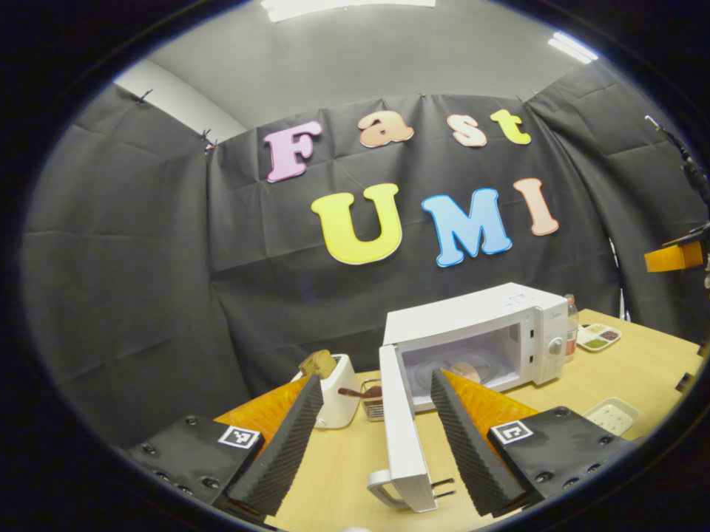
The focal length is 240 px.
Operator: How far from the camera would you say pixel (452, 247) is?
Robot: Roughly 90.4cm.
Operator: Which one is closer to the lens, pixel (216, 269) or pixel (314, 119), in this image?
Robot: Pixel (216, 269) is nearer the lens.
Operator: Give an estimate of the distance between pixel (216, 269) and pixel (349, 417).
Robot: 82.3cm
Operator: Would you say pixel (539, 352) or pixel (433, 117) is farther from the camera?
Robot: Pixel (433, 117), by depth.
